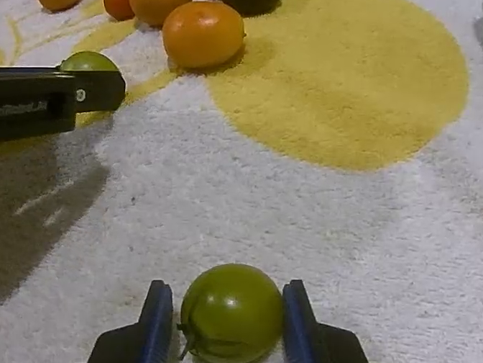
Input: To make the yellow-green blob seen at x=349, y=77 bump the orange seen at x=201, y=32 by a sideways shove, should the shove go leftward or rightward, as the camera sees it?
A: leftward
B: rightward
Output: A
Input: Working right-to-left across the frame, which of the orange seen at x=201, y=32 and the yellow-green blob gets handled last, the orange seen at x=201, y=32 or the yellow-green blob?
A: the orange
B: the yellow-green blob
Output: A
